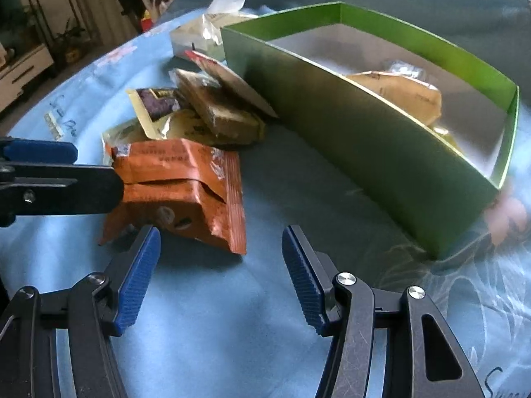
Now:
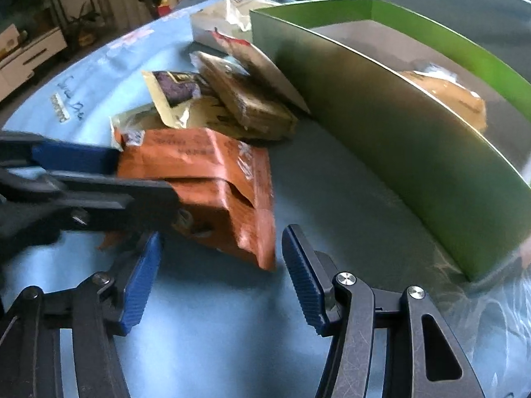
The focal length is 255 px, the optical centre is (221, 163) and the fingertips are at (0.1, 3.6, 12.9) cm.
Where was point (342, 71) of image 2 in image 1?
[305, 81]
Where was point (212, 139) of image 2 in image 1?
[186, 147]
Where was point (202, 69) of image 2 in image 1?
[180, 85]
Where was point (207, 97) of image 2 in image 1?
[185, 110]
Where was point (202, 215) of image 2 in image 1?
[181, 211]
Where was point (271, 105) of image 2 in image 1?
[240, 114]
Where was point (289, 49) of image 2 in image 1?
[256, 63]
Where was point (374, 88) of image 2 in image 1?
[334, 96]
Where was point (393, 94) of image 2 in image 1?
[352, 100]
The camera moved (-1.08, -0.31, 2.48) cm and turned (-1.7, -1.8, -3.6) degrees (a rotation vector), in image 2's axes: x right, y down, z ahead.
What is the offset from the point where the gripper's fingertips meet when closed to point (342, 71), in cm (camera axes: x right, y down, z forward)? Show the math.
Match in image 1: (305, 81)
Lens distortion: too large to triangulate
Estimated depth ≈ 14.1 cm
Right of the camera ≈ 7.7 cm
Down from the camera ≈ -5.8 cm
From the fingertips = (right, down, depth) − fingertips = (7.7, -5.8, 14.1) − (0.1, 3.6, 12.9) = (7.6, -9.4, 1.2) cm
Would the fingertips close on that exact spot? no
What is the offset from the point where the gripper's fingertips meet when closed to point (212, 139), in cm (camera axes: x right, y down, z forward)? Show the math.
Match in image 1: (186, 147)
Lens distortion: small
Without the rotation = (186, 147) rotated by (1.7, 1.8, 3.6) degrees = (195, 138)
Parallax in x = 195 − 212 = -17 px
Pixels from centre = 195 − 221 = -26 px
Depth = (focal length × move right − pixels from centre × move ahead) ÷ parallax = (255 × (-1.08) − (-26) × 2.48) ÷ (-17) = (-275.4 − (-64.48)) ÷ (-17) = -210.92 ÷ (-17) = 12.4 cm
Right of the camera = (x − centre x) × depth ÷ focal length = (212 − 221) × 12.4 ÷ 255 = -0.4 cm
Down from the camera = (y − centre y) × depth ÷ focal length = (139 − 163) × 12.4 ÷ 255 = -1.2 cm
From the fingertips = (right, down, depth) − fingertips = (-0.4, -1.2, 12.4) − (0.1, 3.6, 12.9) = (-0.5, -4.8, -0.5) cm
Would the fingertips close on that exact spot? no
